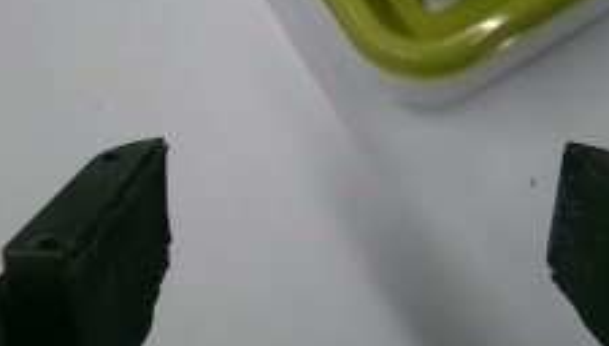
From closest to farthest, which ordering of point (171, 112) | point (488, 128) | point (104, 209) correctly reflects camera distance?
point (104, 209)
point (488, 128)
point (171, 112)

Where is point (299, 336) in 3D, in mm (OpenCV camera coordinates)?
(-2, 45, 167)

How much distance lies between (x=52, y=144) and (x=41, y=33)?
0.144ft

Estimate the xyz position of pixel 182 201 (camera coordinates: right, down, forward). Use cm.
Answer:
(-3.8, 0.9, 18.3)

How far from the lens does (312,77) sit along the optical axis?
0.601ft

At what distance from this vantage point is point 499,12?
13.8 cm

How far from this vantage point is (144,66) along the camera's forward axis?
0.197 m

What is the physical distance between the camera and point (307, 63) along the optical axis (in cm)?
18.5

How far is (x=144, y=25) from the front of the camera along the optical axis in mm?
201

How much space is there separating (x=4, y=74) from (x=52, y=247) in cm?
17.2

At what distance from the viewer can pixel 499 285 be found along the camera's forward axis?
15.9cm

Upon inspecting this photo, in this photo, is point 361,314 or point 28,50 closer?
point 361,314

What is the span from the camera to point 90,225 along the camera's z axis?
0.069m

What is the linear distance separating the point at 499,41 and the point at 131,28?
0.413 ft

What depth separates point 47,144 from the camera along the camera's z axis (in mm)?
199

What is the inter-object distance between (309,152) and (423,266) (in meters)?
0.047

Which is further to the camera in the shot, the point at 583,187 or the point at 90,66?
the point at 90,66

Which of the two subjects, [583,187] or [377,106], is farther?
[377,106]

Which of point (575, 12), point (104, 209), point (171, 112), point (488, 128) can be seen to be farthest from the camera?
point (171, 112)

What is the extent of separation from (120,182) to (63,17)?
15.7 centimetres

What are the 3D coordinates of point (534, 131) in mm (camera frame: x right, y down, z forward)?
(65, -12, 165)

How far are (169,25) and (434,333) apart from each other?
130 mm

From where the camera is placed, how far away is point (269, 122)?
0.600 ft
